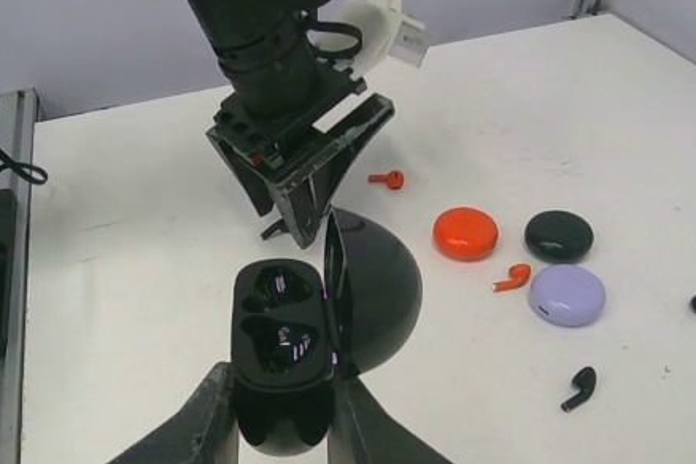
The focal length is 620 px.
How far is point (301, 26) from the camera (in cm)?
37.8
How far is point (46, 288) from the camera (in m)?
0.49
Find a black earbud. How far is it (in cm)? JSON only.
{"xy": [583, 380], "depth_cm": 38.3}
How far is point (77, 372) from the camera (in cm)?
42.6
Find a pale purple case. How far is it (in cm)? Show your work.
Location: (566, 293)
Endpoints: (533, 284), (602, 307)
Apparent size = sqrt((602 - 533)^2 + (307 - 284)^2) = 73 px
True size: about 4.7 cm
Depth = focal length * true size / apparent size = 620 * 4.7 / 73 = 39.9 cm
